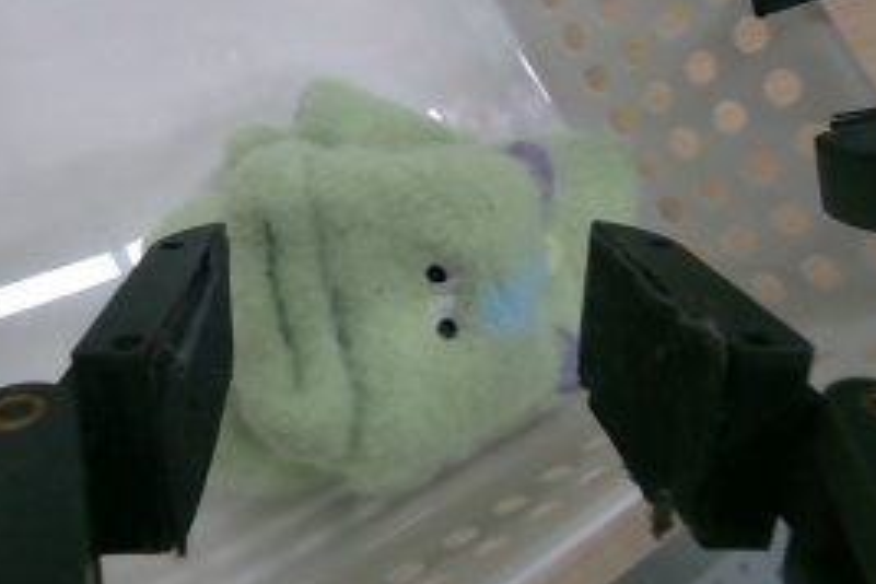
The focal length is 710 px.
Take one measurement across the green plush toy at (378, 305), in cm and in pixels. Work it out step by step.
True size ≈ 8.3 cm
Edges: (340, 481), (420, 115)
Size in pixels = √((420 - 340)² + (481 - 115)²) = 375 px
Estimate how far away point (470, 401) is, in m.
0.140
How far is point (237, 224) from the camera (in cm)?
13.3
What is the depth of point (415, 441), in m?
0.135
